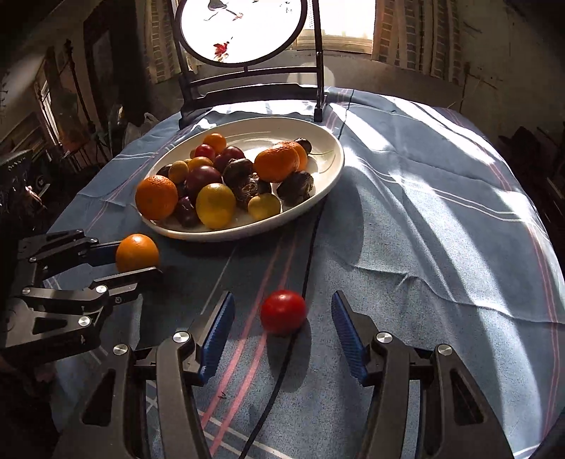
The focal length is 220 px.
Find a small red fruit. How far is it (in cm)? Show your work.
Pixel: (283, 312)
Edges: (259, 312), (306, 312)
Span in pixels = 306 - 259 = 47 px
Actual span ≈ 3.0 cm
Depth = focal length * actual span / span in pixels = 220 * 3.0 / 47 = 14.0 cm
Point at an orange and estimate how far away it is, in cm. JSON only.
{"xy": [137, 252], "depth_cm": 13.0}
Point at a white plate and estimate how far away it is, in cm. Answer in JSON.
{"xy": [332, 176], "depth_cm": 20.0}
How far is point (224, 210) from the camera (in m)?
0.185
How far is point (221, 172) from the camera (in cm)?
22.7
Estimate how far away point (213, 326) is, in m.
0.086
